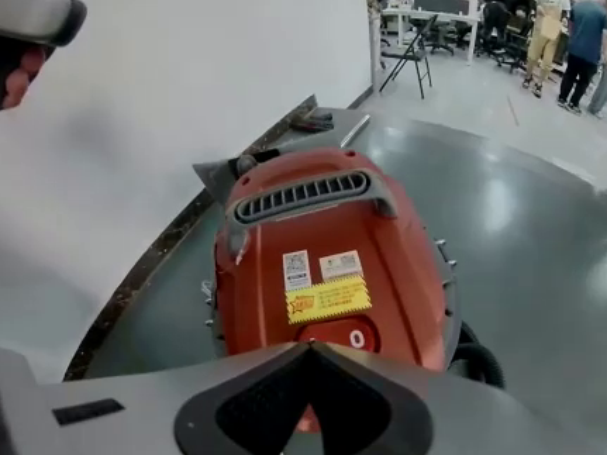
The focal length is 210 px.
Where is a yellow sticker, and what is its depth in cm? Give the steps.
Location: (341, 296)
Edge pixels: (287, 309), (367, 290)
Size in pixels = sqrt((367 - 287)**2 + (309 - 290)**2) = 82 px
True size ~ 6.2 cm
Depth = focal length * true size / size in pixels = 210 * 6.2 / 82 = 15.9 cm
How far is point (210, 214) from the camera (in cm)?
85.3
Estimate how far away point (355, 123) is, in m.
1.025
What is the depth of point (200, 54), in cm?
57.2
